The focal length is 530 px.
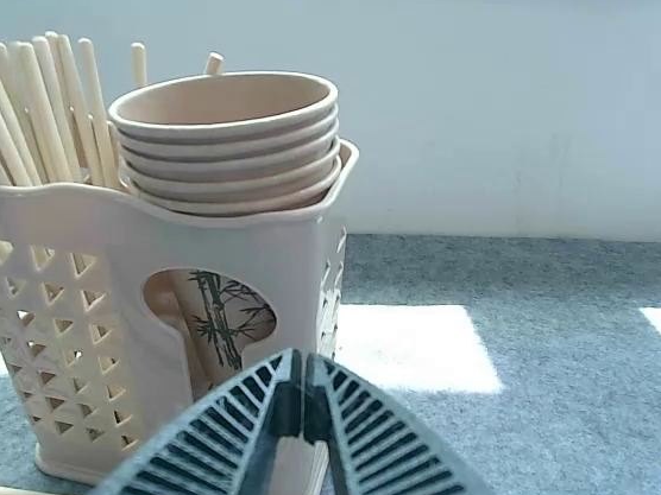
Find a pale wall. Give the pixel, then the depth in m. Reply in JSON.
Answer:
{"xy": [511, 96], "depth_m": 0.440}

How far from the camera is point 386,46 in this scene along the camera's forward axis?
41.6cm

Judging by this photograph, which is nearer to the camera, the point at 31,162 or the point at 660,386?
the point at 31,162

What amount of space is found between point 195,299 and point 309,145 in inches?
2.73

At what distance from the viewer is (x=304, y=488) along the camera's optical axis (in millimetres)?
240

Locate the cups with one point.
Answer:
(228,125)

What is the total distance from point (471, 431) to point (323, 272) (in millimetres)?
163

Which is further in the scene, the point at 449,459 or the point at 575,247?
the point at 575,247

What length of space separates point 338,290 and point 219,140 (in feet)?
0.326

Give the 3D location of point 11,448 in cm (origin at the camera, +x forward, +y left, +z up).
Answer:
(27.1, 16.2, -10.2)

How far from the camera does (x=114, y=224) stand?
0.173m

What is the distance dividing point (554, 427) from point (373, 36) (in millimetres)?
300

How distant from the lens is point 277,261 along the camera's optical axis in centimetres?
16.8

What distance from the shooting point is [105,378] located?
0.216 meters

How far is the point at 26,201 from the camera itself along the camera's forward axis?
17.5cm

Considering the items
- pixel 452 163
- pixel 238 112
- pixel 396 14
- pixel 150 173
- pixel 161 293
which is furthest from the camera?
pixel 452 163

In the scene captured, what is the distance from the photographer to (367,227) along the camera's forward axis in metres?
0.498

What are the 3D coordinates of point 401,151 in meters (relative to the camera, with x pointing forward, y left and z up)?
(0.460, -0.061, 0.082)

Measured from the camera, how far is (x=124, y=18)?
0.397 metres
